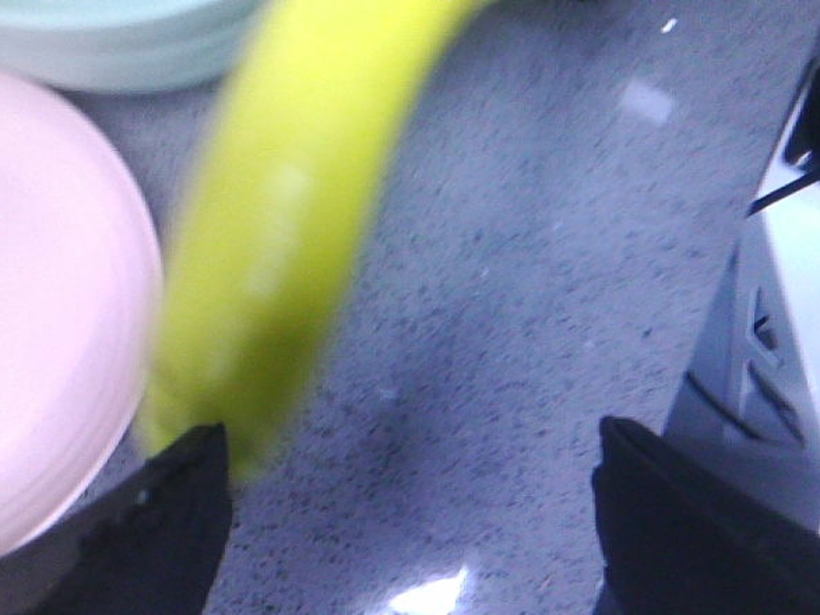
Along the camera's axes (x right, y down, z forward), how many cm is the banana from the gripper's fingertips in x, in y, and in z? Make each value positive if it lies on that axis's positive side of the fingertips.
-2.4, -5.2, 1.0
